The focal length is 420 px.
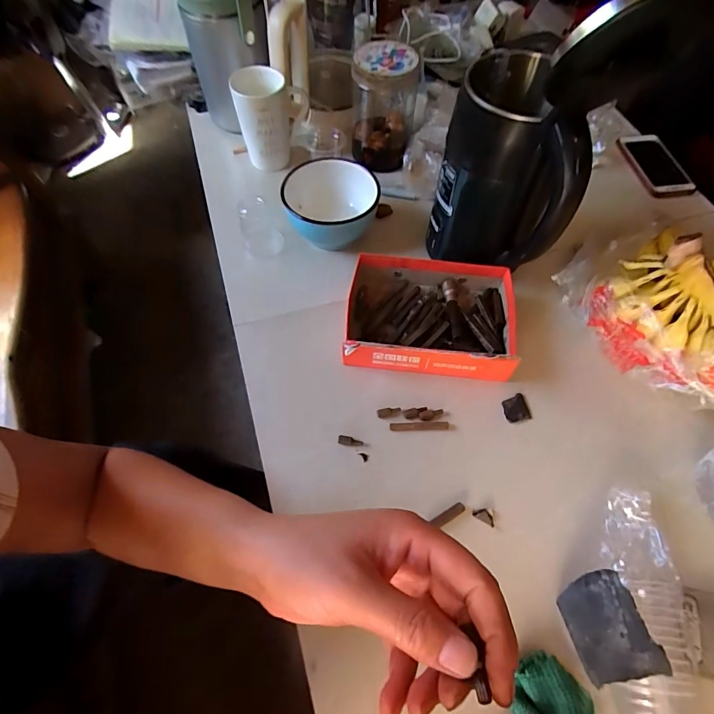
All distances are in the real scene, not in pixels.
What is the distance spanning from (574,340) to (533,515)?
23.5 cm

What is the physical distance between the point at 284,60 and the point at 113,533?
2.763 feet

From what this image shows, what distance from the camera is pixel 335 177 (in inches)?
25.68

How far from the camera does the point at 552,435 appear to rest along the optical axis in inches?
19.56

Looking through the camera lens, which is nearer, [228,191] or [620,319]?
[620,319]

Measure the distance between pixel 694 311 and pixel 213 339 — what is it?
1.001 m

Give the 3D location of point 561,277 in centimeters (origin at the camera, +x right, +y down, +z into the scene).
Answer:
(28.6, -10.8, 59.4)

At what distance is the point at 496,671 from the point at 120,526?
0.855ft

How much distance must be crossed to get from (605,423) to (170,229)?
1230 millimetres

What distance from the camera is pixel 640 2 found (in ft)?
0.962

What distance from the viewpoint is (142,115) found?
159.0 cm

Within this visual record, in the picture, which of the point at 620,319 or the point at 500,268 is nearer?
the point at 620,319

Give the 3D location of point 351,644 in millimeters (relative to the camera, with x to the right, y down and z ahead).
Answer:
(-5, 276, 382)

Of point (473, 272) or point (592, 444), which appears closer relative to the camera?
point (592, 444)

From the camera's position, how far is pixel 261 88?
0.663m

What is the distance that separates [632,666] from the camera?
0.320m

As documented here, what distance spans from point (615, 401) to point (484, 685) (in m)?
0.448

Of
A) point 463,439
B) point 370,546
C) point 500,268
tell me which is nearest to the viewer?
point 370,546

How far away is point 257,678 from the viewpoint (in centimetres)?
77.3

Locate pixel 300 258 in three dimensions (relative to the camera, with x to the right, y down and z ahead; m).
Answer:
(-0.085, -0.144, 0.645)

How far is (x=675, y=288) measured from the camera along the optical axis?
1.514 ft

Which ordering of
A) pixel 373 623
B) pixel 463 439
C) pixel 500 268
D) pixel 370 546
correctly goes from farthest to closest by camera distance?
pixel 500 268
pixel 463 439
pixel 370 546
pixel 373 623

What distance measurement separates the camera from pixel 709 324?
1.462ft
